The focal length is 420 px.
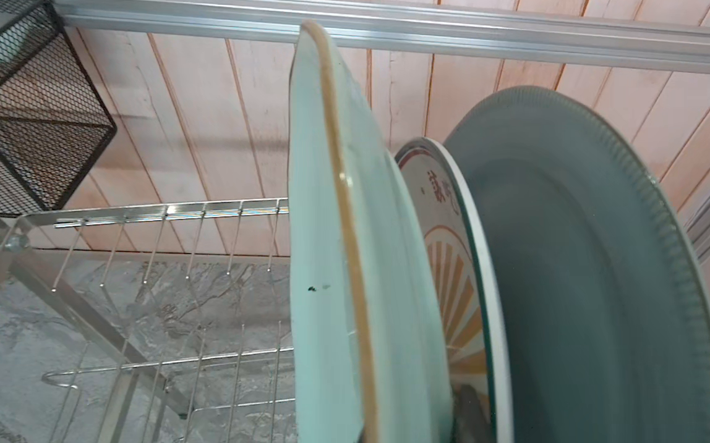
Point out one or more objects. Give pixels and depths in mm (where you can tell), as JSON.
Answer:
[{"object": "pale green flowered plate", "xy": [325, 291], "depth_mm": 195}, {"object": "grey-blue plate", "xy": [596, 291], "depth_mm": 123}, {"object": "orange-sunburst plate", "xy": [451, 247]}]

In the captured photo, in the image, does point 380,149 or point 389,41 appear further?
point 389,41

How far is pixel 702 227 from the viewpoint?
532mm

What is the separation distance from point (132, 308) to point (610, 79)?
661mm

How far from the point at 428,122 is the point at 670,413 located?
0.41 meters

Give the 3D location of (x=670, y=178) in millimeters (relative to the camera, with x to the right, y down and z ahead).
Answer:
(423, -53, 493)

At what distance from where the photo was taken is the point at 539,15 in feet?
1.15

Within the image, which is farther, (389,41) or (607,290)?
(389,41)

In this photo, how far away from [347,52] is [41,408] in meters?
0.52

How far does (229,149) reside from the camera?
535mm

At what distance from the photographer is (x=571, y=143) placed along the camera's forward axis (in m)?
0.13

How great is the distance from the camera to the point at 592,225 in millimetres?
123

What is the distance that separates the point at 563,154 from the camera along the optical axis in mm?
134

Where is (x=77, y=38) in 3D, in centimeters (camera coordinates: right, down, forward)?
(-27.0, -17.4, 44.6)

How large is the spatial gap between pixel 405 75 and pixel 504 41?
0.12 meters

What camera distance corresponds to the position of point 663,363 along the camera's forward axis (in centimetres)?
9.5

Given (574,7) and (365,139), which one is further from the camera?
(574,7)

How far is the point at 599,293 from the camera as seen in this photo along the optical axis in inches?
4.78
